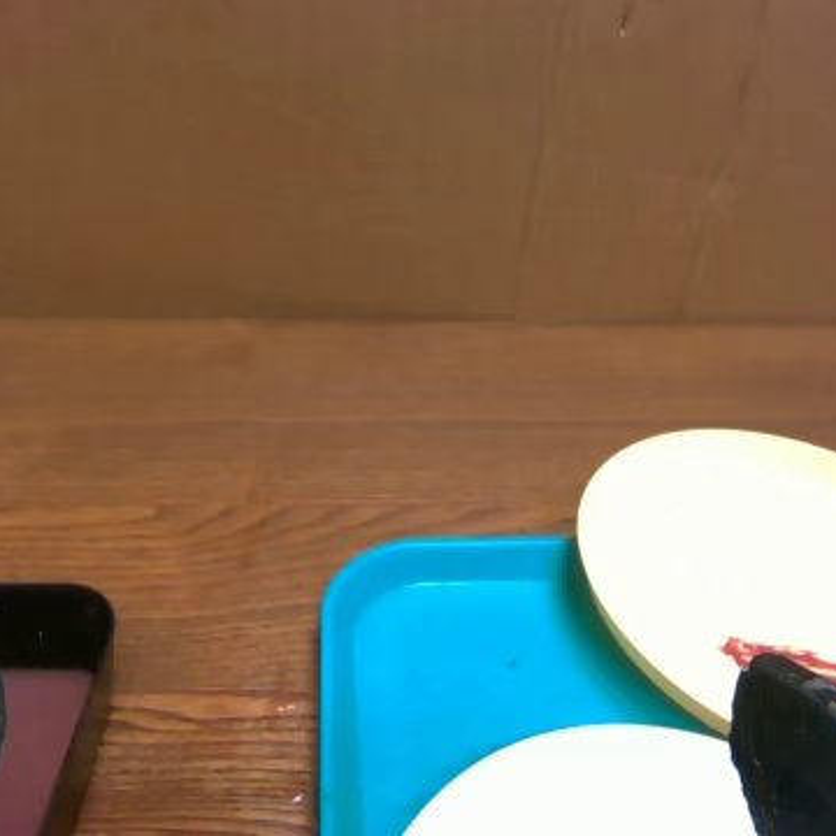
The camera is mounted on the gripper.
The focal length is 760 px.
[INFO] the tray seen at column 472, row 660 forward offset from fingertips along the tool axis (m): 0.164
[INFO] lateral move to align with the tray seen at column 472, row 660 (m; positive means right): +0.043
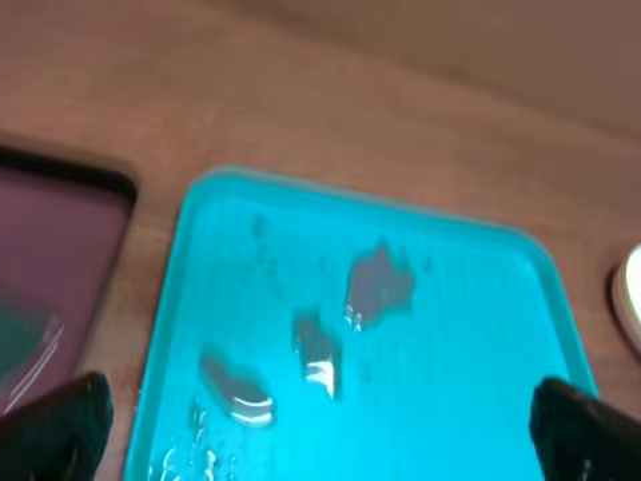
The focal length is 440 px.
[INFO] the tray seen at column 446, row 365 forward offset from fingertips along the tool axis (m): 0.233
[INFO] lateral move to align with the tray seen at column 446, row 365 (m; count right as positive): +0.114
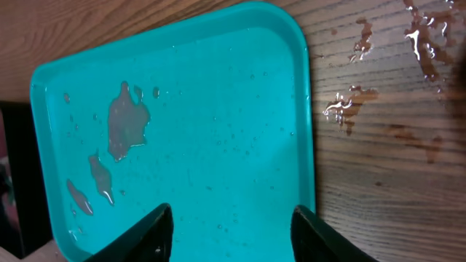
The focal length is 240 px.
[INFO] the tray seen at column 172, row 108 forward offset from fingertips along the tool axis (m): 0.159
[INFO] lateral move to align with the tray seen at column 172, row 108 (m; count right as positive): -0.062
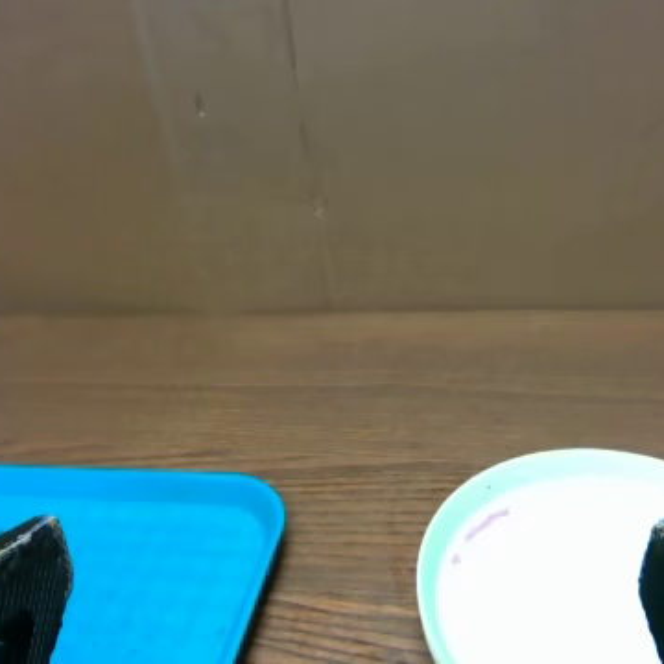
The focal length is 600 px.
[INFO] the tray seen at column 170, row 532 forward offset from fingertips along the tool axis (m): 0.209
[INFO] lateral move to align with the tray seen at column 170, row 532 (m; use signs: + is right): -0.113
